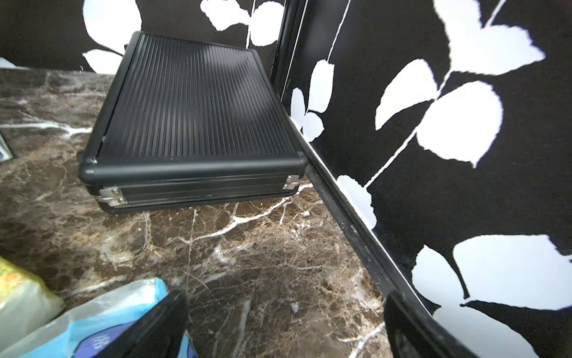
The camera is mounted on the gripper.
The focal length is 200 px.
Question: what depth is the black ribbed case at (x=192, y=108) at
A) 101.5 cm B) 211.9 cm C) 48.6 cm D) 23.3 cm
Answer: D)

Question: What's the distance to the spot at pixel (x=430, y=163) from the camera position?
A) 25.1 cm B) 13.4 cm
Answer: A)

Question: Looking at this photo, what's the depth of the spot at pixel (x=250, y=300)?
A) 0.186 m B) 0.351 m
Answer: A)

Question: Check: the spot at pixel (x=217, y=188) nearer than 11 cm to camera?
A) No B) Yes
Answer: A)

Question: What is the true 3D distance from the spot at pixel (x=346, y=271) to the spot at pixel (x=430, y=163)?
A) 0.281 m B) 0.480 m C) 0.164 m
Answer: C)

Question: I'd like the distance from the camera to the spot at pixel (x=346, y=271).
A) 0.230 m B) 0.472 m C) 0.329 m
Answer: A)

